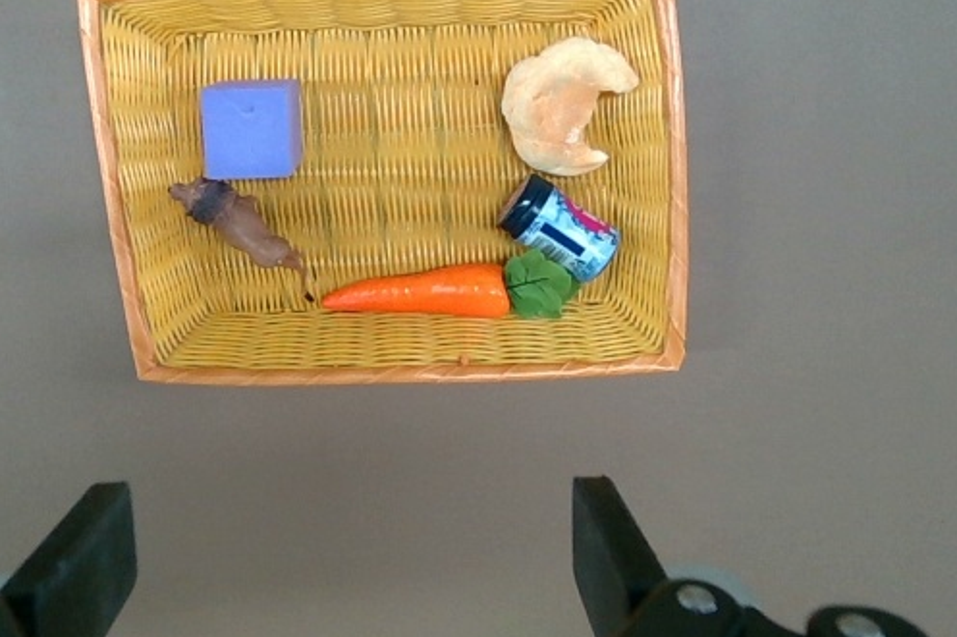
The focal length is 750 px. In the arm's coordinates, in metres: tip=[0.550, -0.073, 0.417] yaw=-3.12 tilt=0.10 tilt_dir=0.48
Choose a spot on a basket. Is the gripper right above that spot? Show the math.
Basket: at (398, 51)
Where the gripper would land: (434, 211)
Gap right in the image ≈ -0.026 m
Gap up in the image ≈ 0.118 m
Image right, in the arm's axes = (cos(yaw), sin(yaw)) = (cos(-3.12), sin(-3.12)) = (-1.000, -0.022)
Image up, in the arm's axes = (-sin(yaw), cos(yaw)) = (0.022, -1.000)
Move = gap right × image right + gap up × image up = -0.026 × (-1.000, -0.022) + 0.118 × (0.022, -1.000) = (0.029, -0.117) m
Target = tip + move = (0.550, -0.073) + (0.029, -0.117) = (0.579, -0.190) m
Distance to move = √(0.029² + (-0.117)²) = 0.121 m
Lined up (within 0.02 m)? 0.121 ≥ 0.02, so no
